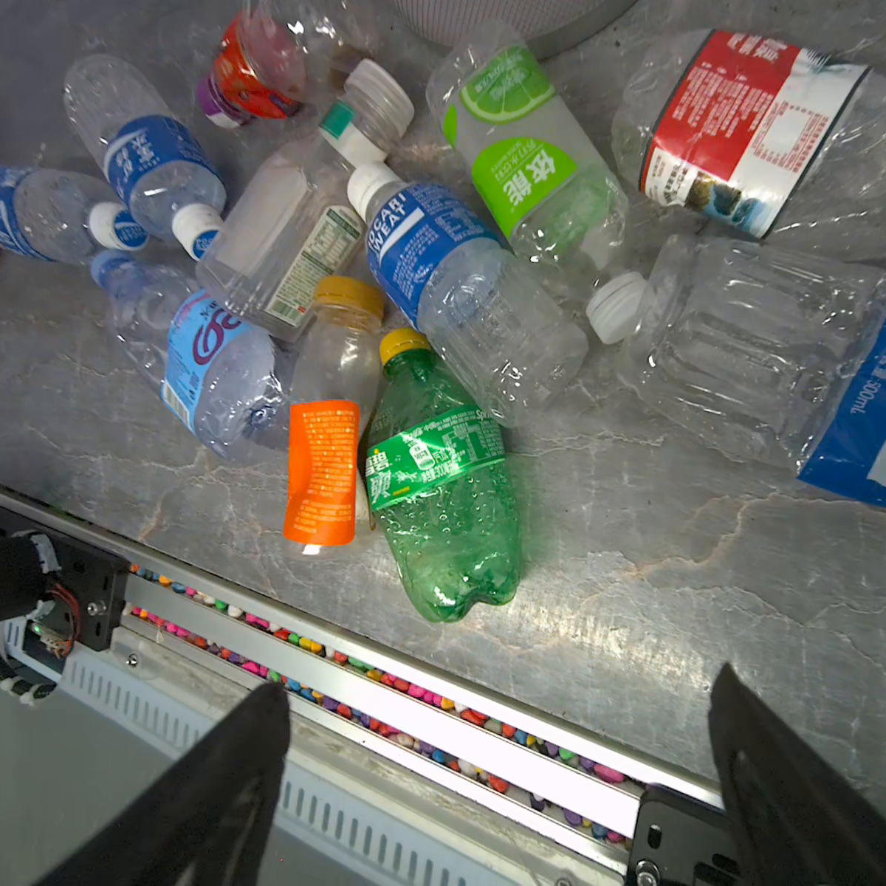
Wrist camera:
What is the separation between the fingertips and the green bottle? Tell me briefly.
17.2 cm.
